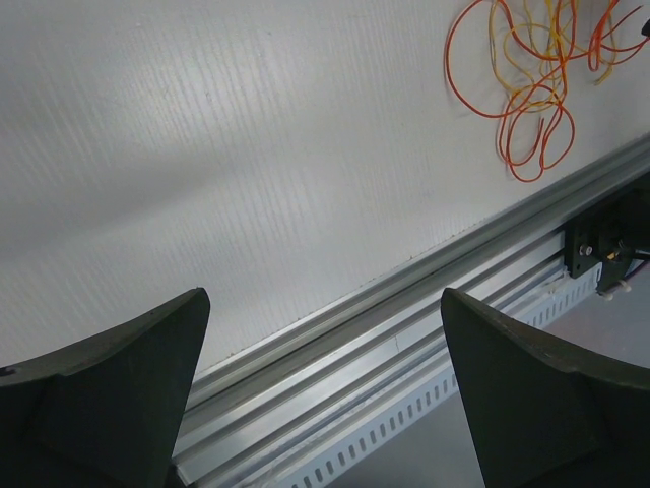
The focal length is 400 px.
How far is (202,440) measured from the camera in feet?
0.902

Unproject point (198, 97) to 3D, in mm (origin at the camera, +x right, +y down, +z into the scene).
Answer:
(-60, -81, 206)

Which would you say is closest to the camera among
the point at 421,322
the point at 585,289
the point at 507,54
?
the point at 507,54

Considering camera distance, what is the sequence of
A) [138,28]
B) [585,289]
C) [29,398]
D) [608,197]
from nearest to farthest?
[29,398]
[138,28]
[608,197]
[585,289]

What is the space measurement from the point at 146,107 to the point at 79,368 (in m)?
0.157

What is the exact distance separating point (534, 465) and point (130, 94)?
213mm

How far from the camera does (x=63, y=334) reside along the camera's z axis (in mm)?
215

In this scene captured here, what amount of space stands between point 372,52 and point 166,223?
16.1cm

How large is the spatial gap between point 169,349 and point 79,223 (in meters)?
0.123

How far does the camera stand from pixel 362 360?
32.2 cm

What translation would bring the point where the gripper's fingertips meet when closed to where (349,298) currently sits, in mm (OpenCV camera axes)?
(28, 17, 150)

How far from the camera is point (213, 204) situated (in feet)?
0.747

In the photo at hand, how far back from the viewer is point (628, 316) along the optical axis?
53.8cm

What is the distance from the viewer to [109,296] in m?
0.219

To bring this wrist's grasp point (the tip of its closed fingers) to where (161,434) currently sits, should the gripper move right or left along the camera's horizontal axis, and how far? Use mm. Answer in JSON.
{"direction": "left", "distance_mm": 40}

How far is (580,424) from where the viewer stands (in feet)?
0.216

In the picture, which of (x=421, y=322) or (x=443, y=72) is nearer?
(x=443, y=72)

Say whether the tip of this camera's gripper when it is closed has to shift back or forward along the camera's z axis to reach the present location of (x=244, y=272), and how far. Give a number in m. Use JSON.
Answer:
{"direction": "forward", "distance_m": 0.102}

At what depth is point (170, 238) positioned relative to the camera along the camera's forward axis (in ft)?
0.733

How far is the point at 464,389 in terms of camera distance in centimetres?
12.4

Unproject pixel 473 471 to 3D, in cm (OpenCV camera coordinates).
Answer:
(19.2, 25.9, 46.5)

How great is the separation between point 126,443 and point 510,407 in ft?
0.295

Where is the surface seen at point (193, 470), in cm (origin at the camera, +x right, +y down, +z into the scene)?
(-8.4, 15.1, 27.7)

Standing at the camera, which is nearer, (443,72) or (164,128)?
(164,128)

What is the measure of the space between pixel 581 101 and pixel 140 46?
36.4cm

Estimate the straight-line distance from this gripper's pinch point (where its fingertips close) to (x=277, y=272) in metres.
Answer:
0.115

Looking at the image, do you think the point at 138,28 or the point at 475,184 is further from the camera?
the point at 475,184
